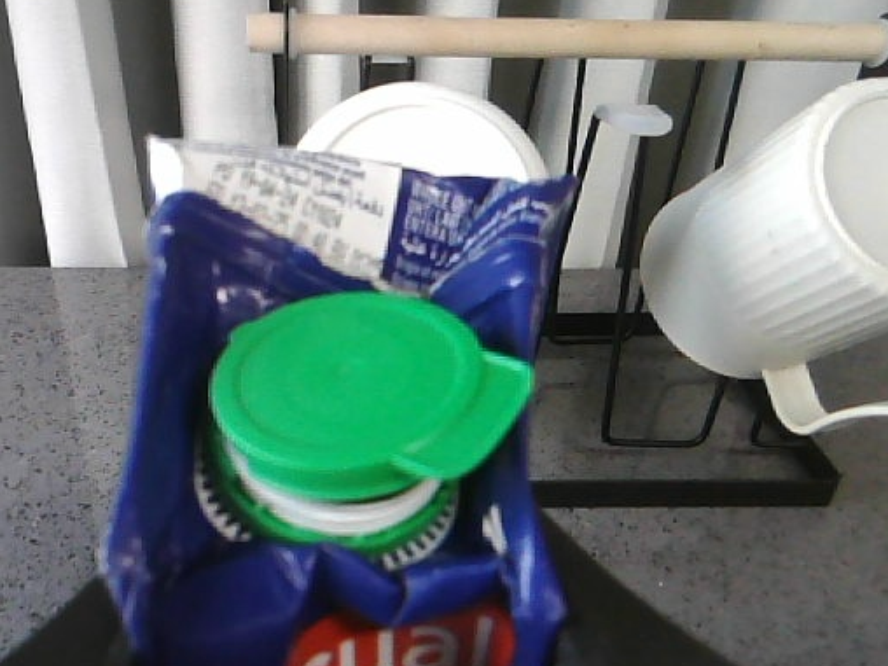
Compared with the cup, the green cap @ (350, 395) is, in distance from the camera, closer.
Measured against the green cap @ (350, 395), the cup falls to the right in the image.
The vertical direction in the picture that takes the cup to the green cap @ (350, 395) is down.
